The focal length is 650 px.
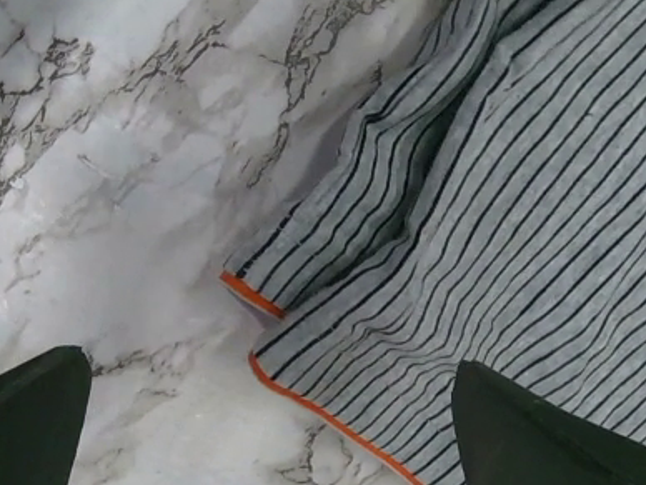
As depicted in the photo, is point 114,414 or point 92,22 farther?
point 114,414

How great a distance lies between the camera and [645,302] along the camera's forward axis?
0.222 m

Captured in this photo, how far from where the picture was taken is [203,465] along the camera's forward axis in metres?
0.210

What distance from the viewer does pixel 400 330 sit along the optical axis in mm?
200

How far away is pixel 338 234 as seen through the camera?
7.55 inches

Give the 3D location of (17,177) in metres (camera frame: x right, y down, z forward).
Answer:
(-0.085, -0.018, 0.178)

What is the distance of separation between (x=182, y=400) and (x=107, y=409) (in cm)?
2.4

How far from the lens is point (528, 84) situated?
7.53 inches

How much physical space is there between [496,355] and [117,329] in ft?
0.398

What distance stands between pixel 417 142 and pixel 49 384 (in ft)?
0.392

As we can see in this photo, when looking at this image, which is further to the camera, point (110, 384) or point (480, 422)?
point (110, 384)

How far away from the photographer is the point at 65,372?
13.1 cm

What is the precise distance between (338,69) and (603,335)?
4.90 inches

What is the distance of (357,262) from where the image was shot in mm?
194

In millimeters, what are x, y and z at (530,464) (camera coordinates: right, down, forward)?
(32, 34, 100)

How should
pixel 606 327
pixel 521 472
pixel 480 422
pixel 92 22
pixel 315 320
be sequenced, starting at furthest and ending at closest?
pixel 606 327
pixel 315 320
pixel 92 22
pixel 480 422
pixel 521 472

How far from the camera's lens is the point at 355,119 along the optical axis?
0.191 m

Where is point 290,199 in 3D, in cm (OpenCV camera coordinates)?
(-1.0, -1.3, 19.5)

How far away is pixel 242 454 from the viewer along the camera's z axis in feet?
0.693

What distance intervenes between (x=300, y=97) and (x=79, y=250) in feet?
0.254

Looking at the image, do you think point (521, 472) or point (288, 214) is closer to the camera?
point (521, 472)

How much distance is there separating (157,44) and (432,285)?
10.3cm

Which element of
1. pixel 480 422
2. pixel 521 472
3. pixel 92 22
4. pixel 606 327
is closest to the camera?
pixel 521 472
